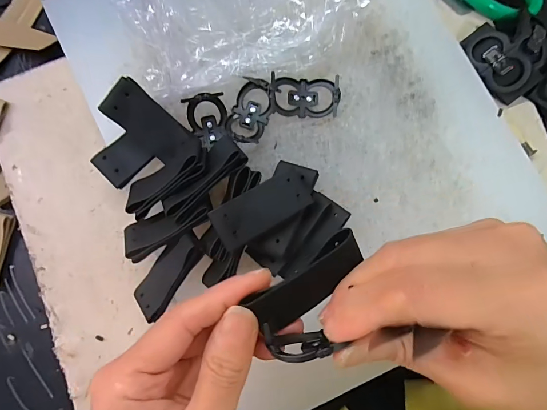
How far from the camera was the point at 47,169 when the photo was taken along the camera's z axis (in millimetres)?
263

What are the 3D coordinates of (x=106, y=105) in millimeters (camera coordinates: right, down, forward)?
(-104, -61, 209)

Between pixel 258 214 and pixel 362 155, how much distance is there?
3.46 inches

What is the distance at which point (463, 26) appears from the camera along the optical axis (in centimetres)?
26.5

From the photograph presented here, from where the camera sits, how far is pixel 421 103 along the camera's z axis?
239 millimetres

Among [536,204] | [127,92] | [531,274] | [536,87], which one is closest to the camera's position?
[531,274]

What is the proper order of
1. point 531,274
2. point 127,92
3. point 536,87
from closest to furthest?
1. point 531,274
2. point 127,92
3. point 536,87

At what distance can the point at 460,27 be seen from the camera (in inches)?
10.43

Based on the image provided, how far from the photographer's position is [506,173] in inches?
9.15

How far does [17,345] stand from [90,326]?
0.269ft

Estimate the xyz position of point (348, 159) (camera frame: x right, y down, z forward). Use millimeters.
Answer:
(52, -32, 237)

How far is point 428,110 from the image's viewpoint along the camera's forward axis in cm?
23.9

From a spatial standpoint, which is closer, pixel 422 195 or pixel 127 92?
pixel 127 92

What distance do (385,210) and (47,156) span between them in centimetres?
26.0

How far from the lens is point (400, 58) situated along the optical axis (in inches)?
9.56

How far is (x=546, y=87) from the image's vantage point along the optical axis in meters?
0.250

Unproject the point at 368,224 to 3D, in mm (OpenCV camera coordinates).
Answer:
(64, 13, 231)

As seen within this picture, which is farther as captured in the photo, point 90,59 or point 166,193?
point 90,59

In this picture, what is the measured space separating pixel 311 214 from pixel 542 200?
0.155 m

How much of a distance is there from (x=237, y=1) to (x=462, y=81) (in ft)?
0.542

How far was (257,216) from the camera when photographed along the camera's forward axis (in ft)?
0.669

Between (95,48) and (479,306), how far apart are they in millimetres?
282

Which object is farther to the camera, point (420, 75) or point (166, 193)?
point (420, 75)
